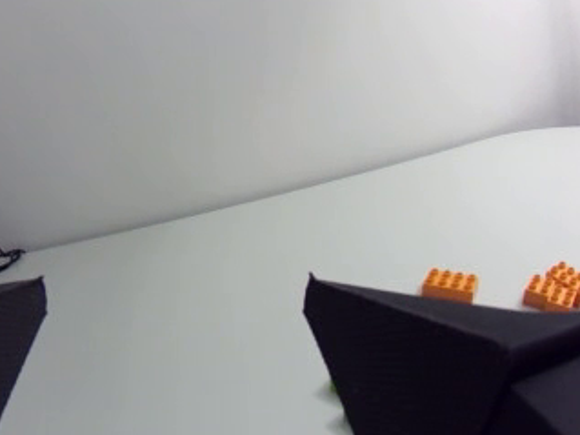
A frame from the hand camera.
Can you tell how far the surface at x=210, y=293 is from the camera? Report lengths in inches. about 21.2 in
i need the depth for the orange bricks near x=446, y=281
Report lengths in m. about 0.445 m
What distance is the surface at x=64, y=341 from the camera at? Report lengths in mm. about 461 mm
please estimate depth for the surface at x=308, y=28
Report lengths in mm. about 755 mm
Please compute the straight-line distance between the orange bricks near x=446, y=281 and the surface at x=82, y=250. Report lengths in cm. about 64.5 cm
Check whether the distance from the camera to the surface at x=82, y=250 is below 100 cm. yes
